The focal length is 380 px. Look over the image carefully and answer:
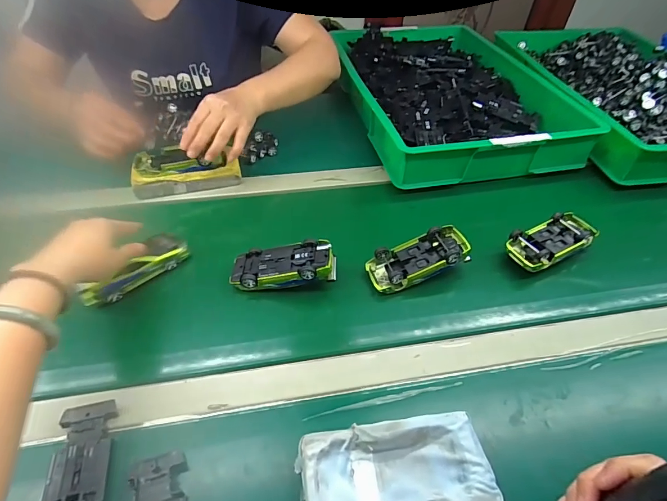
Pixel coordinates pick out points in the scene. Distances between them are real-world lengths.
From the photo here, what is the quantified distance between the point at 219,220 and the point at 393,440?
498 mm

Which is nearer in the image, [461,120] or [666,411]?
[666,411]

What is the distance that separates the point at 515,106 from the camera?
2.413 feet

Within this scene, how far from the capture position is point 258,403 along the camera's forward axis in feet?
1.29

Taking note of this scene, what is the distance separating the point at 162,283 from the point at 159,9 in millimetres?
504

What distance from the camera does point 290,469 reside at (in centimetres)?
34.9

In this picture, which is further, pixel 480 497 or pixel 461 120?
pixel 461 120

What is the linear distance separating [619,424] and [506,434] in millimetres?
128

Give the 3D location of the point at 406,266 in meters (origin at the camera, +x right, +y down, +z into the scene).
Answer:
(0.095, 0.021, 0.492)

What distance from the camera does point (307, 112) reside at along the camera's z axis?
3.129ft

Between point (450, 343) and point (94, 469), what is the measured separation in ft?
1.21

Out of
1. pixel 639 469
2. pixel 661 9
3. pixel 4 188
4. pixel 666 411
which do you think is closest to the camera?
pixel 639 469

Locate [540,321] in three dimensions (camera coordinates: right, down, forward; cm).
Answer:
(24.7, 8.4, 45.6)

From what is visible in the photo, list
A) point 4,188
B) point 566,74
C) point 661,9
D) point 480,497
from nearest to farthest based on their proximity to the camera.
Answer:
point 480,497 → point 4,188 → point 566,74 → point 661,9

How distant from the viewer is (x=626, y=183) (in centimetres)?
65.0

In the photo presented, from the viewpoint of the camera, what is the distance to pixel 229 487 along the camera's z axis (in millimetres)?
336

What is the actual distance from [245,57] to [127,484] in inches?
29.50

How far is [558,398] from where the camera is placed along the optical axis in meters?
0.40

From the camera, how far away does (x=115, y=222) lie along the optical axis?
440 millimetres

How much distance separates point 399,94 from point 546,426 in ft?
2.13

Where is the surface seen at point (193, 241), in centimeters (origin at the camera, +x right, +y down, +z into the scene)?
(-24.9, -1.7, 67.9)

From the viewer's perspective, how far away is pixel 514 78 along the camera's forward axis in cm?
83.7

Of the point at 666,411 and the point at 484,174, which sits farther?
the point at 484,174
